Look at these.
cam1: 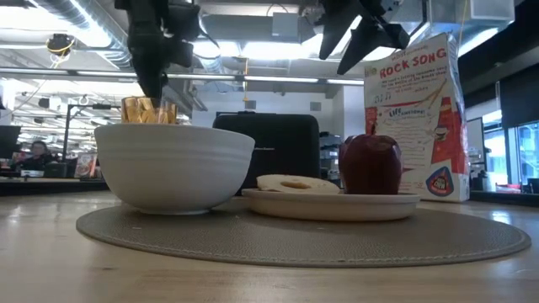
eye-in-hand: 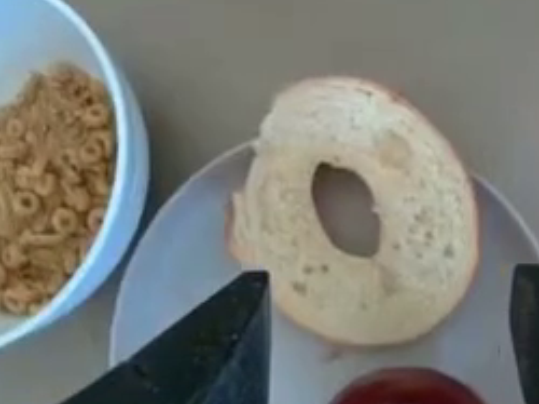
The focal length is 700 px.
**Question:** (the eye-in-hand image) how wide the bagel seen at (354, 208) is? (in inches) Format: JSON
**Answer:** {"result_in": 3.7}

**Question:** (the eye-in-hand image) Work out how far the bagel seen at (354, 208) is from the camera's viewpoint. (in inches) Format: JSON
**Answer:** {"result_in": 11.1}

